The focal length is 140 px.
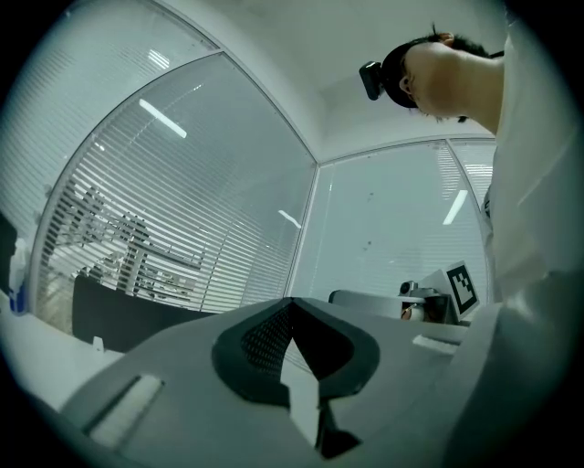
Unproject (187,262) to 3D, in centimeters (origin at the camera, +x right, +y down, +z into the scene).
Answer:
(-40.9, 11.8, 45.4)

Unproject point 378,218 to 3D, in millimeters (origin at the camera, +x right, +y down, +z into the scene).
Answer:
(503, -80, 733)

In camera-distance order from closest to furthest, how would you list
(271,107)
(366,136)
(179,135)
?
1. (179,135)
2. (271,107)
3. (366,136)

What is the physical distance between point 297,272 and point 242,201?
0.571 m

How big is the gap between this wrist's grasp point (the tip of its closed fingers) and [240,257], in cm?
59.8

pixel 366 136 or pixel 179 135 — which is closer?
pixel 179 135

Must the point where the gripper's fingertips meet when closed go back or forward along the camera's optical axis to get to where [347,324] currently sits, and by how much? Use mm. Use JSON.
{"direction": "back", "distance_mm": 53}

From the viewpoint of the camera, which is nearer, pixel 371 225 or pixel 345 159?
pixel 371 225

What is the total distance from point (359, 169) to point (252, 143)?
2.590 ft

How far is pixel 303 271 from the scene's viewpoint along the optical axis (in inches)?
34.76

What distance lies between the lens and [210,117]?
0.472 m

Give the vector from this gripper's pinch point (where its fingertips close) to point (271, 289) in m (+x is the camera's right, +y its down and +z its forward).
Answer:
(-0.137, 0.293, 0.687)

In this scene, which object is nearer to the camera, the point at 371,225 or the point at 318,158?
the point at 371,225

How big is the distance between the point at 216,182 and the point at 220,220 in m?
0.171

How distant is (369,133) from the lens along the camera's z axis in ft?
3.320

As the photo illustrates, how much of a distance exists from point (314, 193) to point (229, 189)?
712 millimetres

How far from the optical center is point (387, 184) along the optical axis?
2.538ft

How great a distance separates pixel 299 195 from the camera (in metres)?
1.008

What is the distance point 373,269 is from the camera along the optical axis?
2.125 ft

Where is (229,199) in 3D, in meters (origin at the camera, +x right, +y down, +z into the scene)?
(-0.291, -0.151, 0.594)

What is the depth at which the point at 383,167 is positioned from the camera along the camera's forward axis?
831mm

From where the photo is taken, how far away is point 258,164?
2.342ft

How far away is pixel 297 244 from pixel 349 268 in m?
0.389

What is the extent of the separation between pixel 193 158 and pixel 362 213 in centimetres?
93.0

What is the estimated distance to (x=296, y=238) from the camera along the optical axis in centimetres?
97.0

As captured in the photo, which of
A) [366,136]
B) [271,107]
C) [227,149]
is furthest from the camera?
[366,136]

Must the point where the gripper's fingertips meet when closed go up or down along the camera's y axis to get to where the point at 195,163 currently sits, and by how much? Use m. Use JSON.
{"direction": "up", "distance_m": 0.338}
